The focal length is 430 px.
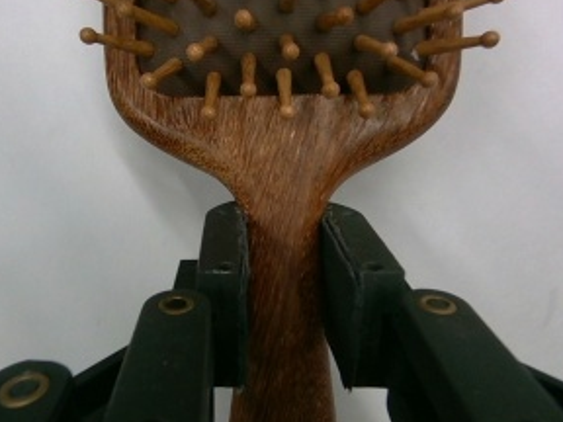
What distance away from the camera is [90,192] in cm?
12.4

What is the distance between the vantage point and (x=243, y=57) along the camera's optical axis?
8.2cm

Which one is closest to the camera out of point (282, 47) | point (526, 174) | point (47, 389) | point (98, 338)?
point (47, 389)

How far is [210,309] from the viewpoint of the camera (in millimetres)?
62

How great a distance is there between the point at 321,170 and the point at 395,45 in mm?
27

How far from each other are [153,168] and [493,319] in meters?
0.11

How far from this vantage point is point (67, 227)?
122 millimetres

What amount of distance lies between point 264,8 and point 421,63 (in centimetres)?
3.3

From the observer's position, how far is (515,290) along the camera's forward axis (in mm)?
134

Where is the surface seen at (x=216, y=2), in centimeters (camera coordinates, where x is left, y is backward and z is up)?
(1.3, -8.1, 4.0)

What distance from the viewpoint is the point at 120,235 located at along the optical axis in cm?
12.3

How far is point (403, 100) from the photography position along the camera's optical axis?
0.286 ft

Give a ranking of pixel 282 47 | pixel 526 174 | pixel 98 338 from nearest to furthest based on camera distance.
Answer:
pixel 282 47 → pixel 98 338 → pixel 526 174

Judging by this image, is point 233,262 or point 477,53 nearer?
point 233,262

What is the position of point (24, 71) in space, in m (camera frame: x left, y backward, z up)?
(0.081, -0.127, 0.044)

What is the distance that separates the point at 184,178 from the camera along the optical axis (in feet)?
0.42

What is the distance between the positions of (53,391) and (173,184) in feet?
0.28

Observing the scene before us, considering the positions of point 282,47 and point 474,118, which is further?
point 474,118

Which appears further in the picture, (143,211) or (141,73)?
(143,211)

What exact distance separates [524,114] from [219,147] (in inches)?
4.31

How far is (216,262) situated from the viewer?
0.07 metres

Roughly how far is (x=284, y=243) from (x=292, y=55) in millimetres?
35

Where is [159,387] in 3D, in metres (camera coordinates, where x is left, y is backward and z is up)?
(0.014, -0.047, -0.020)
